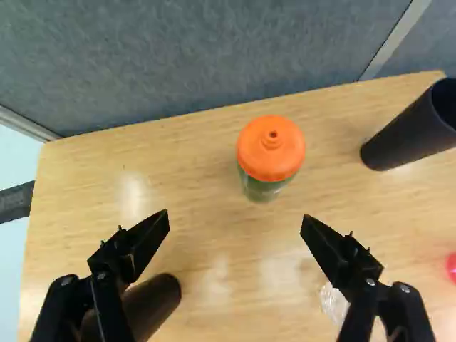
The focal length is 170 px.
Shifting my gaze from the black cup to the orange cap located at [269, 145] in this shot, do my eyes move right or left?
left
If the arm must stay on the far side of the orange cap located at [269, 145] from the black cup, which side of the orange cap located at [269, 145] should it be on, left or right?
left
